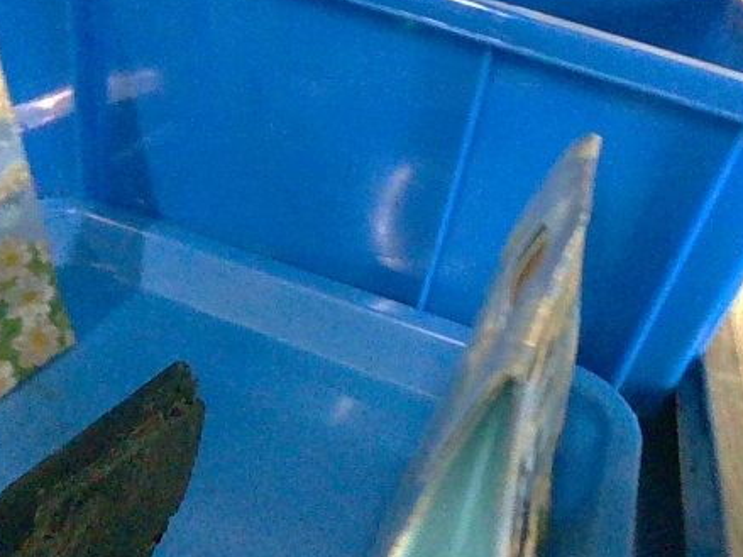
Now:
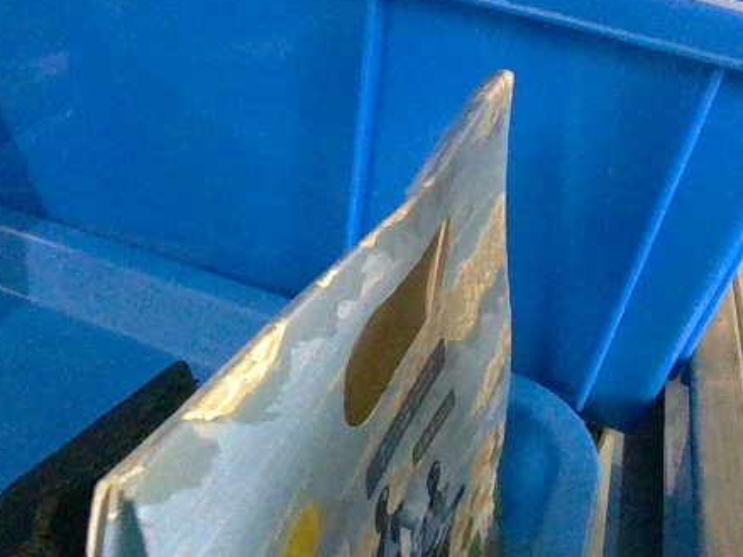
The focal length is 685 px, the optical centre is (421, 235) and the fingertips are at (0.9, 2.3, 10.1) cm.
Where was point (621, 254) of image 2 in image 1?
[655, 271]
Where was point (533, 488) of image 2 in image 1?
[589, 449]
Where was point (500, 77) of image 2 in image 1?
[590, 138]
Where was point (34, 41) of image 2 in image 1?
[169, 67]
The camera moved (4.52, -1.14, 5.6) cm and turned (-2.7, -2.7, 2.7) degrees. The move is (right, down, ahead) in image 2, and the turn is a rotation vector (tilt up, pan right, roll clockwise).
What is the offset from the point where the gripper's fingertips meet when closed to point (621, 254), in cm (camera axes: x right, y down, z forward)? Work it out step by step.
In image 1: (655, 271)
Lens distortion: small
Corrected for the turn = (655, 271) rotated by (2.7, 2.7, -2.7) degrees = (692, 227)
Parallax in x = 692 - 621 = 71 px
Pixels from centre = 692 - 421 = 271 px
Depth = (focal length · move right - pixels from centre · move ahead) / parallax = (685 · 4.52 - 271 · 5.6) / 71 = (3096.2 - 1517.6) / 71 = 1578.6 / 71 = 22.2 cm
Right of the camera = (x - centre x) · depth / focal length = (621 - 421) · 22.2 / 685 = 6.5 cm
Down from the camera = (y - centre y) · depth / focal length = (254 - 235) · 22.2 / 685 = 0.6 cm
Offset = (right, down, depth) - fingertips = (6.5, 0.6, 22.2) - (0.9, 2.3, 10.1) = (5.6, -1.7, 12.1) cm
Between the fingers? no
